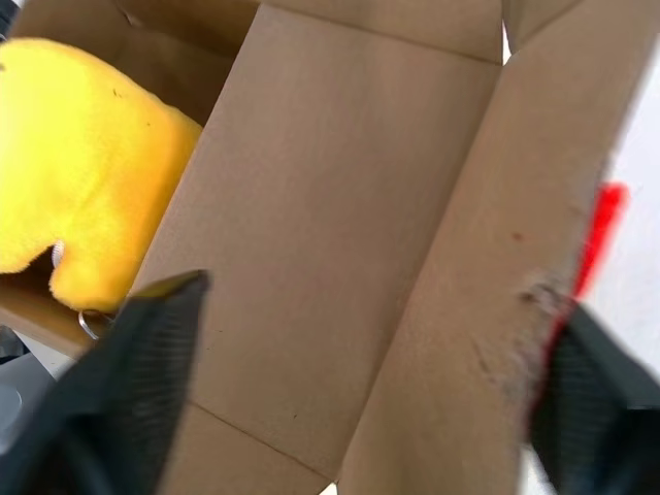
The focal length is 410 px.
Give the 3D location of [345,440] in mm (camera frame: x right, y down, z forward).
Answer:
(7, 65, 137)

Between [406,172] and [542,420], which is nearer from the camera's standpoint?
[542,420]

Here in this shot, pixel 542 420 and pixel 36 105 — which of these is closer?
pixel 542 420

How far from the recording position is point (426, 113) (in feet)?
0.500

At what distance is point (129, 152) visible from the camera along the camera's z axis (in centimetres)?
16.0

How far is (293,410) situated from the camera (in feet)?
0.466

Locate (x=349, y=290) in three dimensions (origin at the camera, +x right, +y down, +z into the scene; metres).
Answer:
(0.009, 0.015, 0.148)

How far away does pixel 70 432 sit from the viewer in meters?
0.055

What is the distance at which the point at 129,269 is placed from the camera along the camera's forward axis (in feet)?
0.542

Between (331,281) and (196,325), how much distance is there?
65mm

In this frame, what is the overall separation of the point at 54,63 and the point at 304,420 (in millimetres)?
156

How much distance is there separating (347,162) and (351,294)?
0.050 metres

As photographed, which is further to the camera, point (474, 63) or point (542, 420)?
point (474, 63)

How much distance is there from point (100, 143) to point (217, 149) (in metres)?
0.042

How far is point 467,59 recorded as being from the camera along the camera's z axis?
0.151 metres

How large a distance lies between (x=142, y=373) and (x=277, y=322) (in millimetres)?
85

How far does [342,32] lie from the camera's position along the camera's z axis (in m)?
0.163

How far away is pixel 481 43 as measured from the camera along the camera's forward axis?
0.147m

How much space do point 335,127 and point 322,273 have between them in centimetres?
5.7

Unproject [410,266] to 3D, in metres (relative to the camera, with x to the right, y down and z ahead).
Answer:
(0.031, 0.007, 0.144)

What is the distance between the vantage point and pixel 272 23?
16.9 centimetres
